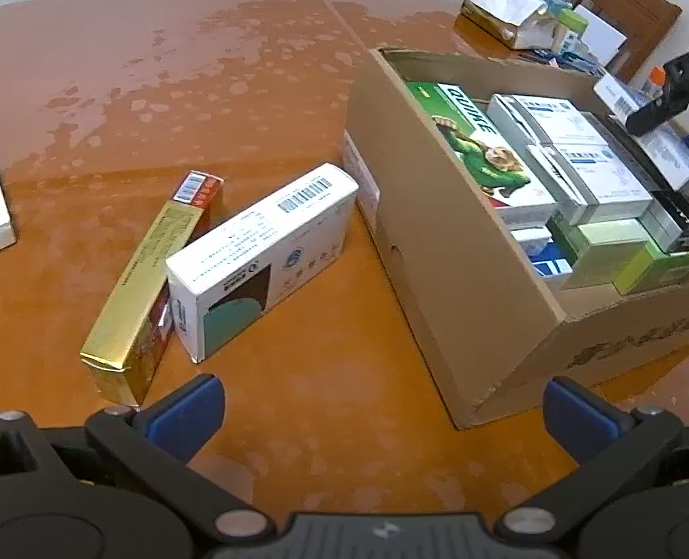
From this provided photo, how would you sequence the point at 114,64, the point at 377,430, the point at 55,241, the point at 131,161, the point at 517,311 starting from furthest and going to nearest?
1. the point at 114,64
2. the point at 131,161
3. the point at 55,241
4. the point at 377,430
5. the point at 517,311

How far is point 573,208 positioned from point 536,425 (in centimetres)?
13.8

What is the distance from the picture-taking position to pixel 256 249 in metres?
0.227

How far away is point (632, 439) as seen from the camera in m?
0.077

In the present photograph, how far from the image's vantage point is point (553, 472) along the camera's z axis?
0.246 m

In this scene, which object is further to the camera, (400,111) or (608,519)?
(400,111)

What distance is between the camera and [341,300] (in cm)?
29.5

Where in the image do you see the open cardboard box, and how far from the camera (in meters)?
[476, 293], 0.217 meters

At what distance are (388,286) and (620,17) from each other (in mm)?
1402

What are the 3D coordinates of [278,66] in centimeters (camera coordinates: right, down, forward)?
(-6.9, -21.3, 45.7)

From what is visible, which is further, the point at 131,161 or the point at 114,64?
the point at 114,64

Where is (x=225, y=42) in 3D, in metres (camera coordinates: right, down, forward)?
(-0.132, -0.251, 0.471)

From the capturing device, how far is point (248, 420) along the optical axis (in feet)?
0.774

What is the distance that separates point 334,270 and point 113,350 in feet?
0.490

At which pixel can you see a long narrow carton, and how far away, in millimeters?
(147, 286), 225 millimeters

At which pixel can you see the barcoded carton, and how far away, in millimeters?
(259,254), 227 millimeters

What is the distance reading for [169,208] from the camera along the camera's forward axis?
0.852 feet

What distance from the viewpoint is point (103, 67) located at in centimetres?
40.5

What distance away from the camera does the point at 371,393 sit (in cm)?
26.0

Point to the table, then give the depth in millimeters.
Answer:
(127,83), 394 millimeters

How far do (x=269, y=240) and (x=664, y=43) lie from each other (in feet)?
4.668
